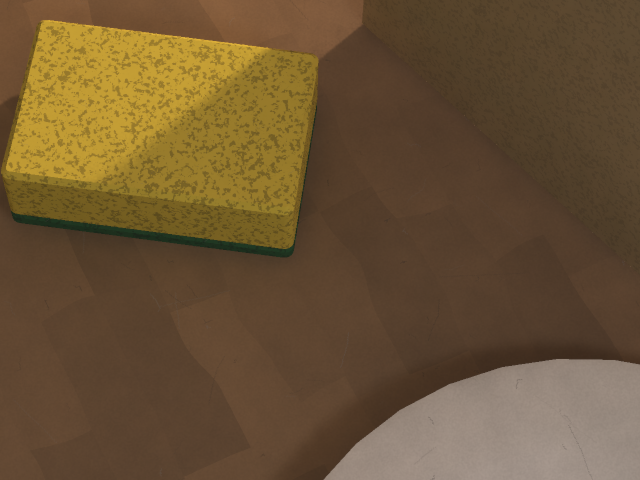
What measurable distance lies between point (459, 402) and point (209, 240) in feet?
0.368

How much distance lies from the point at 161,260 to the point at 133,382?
49mm

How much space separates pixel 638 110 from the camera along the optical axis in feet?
2.091

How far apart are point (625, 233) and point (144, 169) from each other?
17.3cm

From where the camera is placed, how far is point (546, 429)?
2.193 feet

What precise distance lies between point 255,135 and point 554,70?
10.9 centimetres

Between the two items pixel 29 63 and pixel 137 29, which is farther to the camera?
pixel 137 29

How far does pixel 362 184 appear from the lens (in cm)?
72.7

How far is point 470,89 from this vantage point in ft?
2.370

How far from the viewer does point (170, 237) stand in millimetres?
709

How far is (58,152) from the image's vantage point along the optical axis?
69.0cm

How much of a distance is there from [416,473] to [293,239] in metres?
0.100

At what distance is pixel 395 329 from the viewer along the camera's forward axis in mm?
699

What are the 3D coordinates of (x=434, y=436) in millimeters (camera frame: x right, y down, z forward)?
(39, 67, 663)

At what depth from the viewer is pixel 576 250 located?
71.6 centimetres

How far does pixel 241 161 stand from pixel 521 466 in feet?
0.475

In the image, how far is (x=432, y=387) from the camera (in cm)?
68.9

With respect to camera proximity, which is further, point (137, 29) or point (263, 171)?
point (137, 29)

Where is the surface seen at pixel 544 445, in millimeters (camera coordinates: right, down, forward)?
(77, 70, 668)

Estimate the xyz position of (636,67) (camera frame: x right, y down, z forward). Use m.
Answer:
(0.101, -0.055, 0.622)
